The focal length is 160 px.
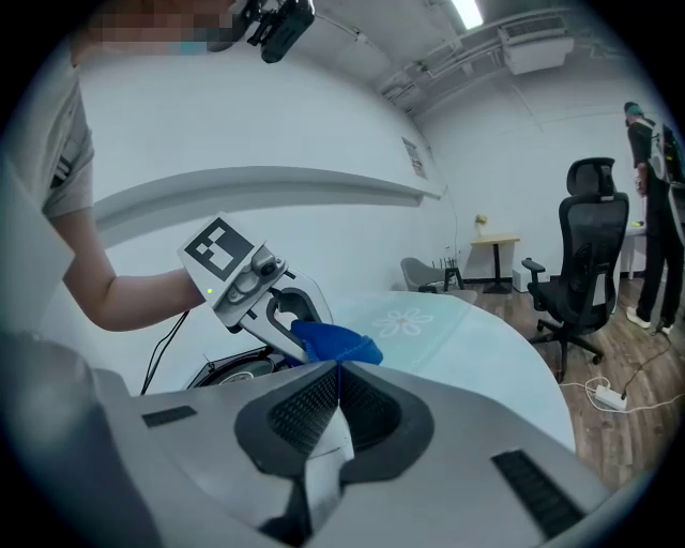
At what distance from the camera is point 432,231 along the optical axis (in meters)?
1.99

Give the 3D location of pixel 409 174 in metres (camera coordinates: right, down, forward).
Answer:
(0.716, -1.127, 1.499)

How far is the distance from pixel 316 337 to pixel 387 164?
1625 millimetres

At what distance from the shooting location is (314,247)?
95.9cm

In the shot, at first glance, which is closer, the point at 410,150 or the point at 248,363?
the point at 248,363

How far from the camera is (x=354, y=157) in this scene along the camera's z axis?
101.1 centimetres

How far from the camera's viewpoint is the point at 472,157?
5.148 feet

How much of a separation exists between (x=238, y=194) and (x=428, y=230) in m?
2.11

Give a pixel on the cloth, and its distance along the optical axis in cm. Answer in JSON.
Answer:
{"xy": [337, 346], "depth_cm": 15.4}

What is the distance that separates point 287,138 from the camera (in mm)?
702

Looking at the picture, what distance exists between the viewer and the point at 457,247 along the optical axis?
2.15m

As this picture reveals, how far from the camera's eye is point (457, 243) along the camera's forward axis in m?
2.13

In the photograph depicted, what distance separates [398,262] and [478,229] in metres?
1.54

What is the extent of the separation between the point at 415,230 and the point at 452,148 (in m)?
1.55

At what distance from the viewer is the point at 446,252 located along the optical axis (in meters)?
2.19

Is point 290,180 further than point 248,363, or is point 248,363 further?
point 290,180

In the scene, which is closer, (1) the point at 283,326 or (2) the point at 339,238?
(1) the point at 283,326

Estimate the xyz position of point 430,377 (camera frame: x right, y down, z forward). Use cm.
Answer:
(13.6, 15.1, 21.1)
